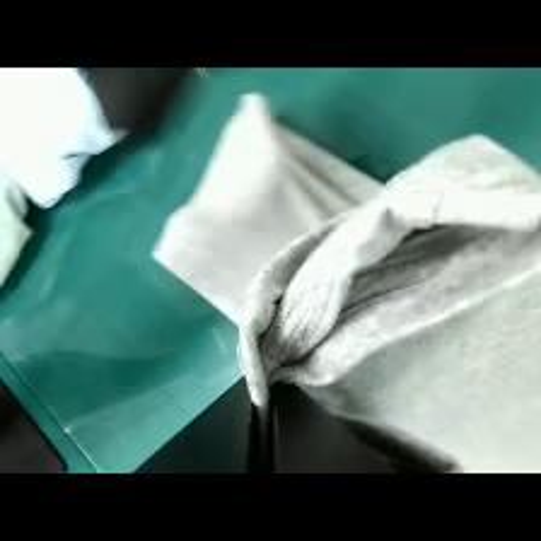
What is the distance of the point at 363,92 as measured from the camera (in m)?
0.387

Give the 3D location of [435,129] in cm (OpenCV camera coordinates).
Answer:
(13.2, -11.3, 36.5)

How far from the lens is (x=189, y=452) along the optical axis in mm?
113

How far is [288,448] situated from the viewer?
116mm

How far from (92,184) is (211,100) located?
0.120 m

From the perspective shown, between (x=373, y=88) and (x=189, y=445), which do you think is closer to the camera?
(x=189, y=445)

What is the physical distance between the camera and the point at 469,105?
1.171 ft

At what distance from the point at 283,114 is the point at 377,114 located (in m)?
0.069

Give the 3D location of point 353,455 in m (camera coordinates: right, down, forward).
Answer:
(0.024, 0.031, 0.110)

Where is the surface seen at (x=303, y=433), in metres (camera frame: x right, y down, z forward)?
(0.015, 0.029, 0.121)

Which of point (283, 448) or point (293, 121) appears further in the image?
point (293, 121)

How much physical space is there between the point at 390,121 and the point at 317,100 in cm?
5.6

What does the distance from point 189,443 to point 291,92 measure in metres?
0.349

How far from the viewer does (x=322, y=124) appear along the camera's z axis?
0.397 meters

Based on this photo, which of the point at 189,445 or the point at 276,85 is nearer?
the point at 189,445

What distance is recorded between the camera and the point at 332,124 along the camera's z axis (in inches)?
15.53

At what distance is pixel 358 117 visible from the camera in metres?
0.387

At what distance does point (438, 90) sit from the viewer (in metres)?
0.366

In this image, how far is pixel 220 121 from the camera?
1.411 ft
